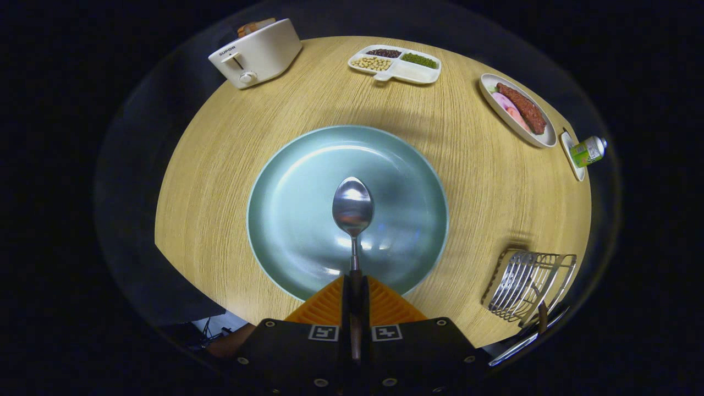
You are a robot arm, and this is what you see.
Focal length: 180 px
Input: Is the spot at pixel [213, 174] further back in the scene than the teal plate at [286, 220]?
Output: yes
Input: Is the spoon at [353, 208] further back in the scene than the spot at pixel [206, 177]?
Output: no
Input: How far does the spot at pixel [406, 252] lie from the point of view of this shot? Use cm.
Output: about 17.4 cm
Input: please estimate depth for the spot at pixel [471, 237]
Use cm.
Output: about 18.0 cm
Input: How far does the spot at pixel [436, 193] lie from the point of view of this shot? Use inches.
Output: about 6.5 in
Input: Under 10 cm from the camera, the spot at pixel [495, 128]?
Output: no
